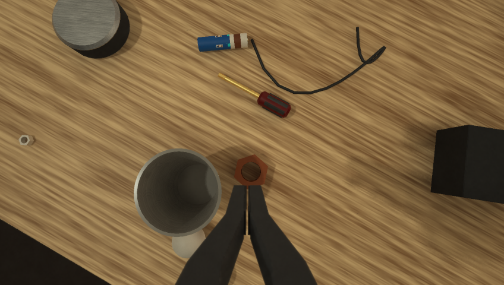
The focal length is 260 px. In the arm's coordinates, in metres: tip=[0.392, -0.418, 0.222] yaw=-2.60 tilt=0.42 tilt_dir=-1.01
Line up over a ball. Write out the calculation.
Ball: at (188, 244)
Spot straight below the gripper: (249, 175)
Offset right in the picture ≈ -0.069 m
Offset up in the picture ≈ -0.076 m
Picture right, in the arm's axes = (cos(yaw), sin(yaw)) = (cos(-2.60), sin(-2.60)) = (-0.857, -0.516)
Picture up, in the arm's axes = (-sin(yaw), cos(yaw)) = (0.516, -0.857)
Move = offset right × picture right + offset up × picture up = -0.069 × (-0.857, -0.516) + (-0.076) × (0.516, -0.857) = (0.020, 0.101) m
Goal = tip + move = (0.392, -0.418) + (0.020, 0.101) = (0.412, -0.317) m
Length of the move = √(0.020² + 0.101²) = 0.103 m
Already lined up (within 0.02 m)? 0.103 ≥ 0.02, so no
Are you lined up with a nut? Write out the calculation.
Nut: at (259, 162)
Spot straight below the gripper: (249, 175)
Offset right in the picture ≈ 0.012 m
Offset up in the picture ≈ 0.016 m
Picture right, in the arm's axes = (cos(yaw), sin(yaw)) = (cos(-2.60), sin(-2.60)) = (-0.857, -0.516)
Picture up, in the arm's axes = (-sin(yaw), cos(yaw)) = (0.516, -0.857)
Move = offset right × picture right + offset up × picture up = 0.012 × (-0.857, -0.516) + 0.016 × (0.516, -0.857) = (-0.002, -0.020) m
Goal = tip + move = (0.392, -0.418) + (-0.002, -0.020) = (0.390, -0.438) m
Length of the move = √((-0.002)² + (-0.020)²) = 0.02010 m
Lined up (within 0.02 m)? 0.02010 ≥ 0.02, so no
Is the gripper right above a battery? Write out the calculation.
Battery: at (223, 42)
Spot straight below the gripper: (249, 175)
Offset right in the picture ≈ -0.035 m
Offset up in the picture ≈ 0.173 m
Picture right, in the arm's axes = (cos(yaw), sin(yaw)) = (cos(-2.60), sin(-2.60)) = (-0.857, -0.516)
Picture up, in the arm's axes = (-sin(yaw), cos(yaw)) = (0.516, -0.857)
Move = offset right × picture right + offset up × picture up = -0.035 × (-0.857, -0.516) + 0.173 × (0.516, -0.857) = (0.119, -0.130) m
Goal = tip + move = (0.392, -0.418) + (0.119, -0.130) = (0.511, -0.548) m
Length of the move = √(0.119² + (-0.130)²) = 0.176 m
Lined up (within 0.02 m)? 0.176 ≥ 0.02, so no
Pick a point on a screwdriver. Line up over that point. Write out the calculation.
Screwdriver: at (264, 98)
Spot straight below the gripper: (249, 175)
Offset right in the picture ≈ 0.018 m
Offset up in the picture ≈ 0.098 m
Picture right, in the arm's axes = (cos(yaw), sin(yaw)) = (cos(-2.60), sin(-2.60)) = (-0.857, -0.516)
Picture up, in the arm's axes = (-sin(yaw), cos(yaw)) = (0.516, -0.857)
Move = offset right × picture right + offset up × picture up = 0.018 × (-0.857, -0.516) + 0.098 × (0.516, -0.857) = (0.035, -0.093) m
Goal = tip + move = (0.392, -0.418) + (0.035, -0.093) = (0.427, -0.511) m
Length of the move = √(0.035² + (-0.093)²) = 0.099 m
Already lined up (within 0.02 m)? 0.099 ≥ 0.02, so no
